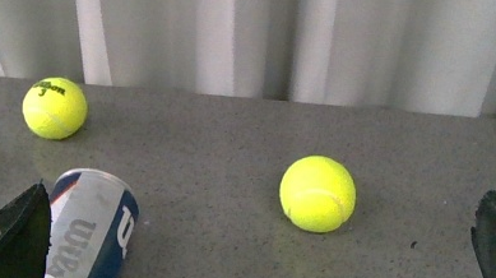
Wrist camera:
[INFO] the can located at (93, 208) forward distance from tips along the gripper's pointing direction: 20.6 centimetres
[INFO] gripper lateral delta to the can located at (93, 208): left 9.7 centimetres
